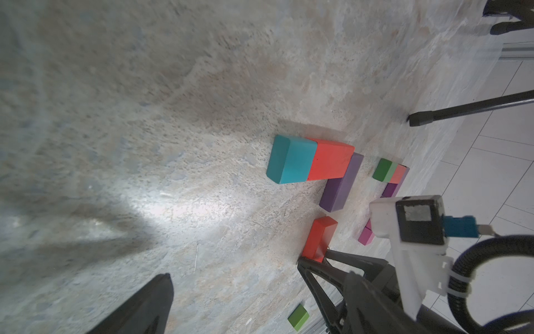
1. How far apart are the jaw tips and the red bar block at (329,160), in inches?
The gap is 4.0 in.
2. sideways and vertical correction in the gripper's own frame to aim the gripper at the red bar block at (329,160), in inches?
You'd move 2.2 in right and 1.1 in up.
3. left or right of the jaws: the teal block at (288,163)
My answer: right.
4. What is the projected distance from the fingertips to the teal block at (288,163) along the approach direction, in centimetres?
The teal block at (288,163): 5.2 cm.
